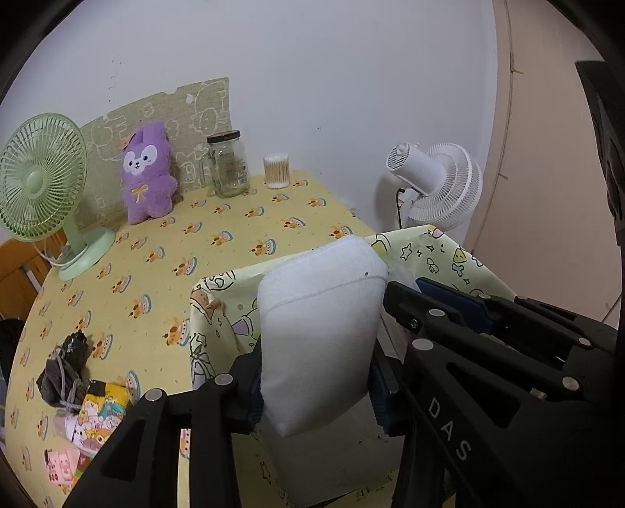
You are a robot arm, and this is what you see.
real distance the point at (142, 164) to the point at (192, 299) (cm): 45
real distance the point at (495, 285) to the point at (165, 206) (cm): 56
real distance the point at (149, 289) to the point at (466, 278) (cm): 36
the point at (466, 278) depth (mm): 159
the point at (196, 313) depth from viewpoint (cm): 12
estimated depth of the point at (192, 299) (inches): 5
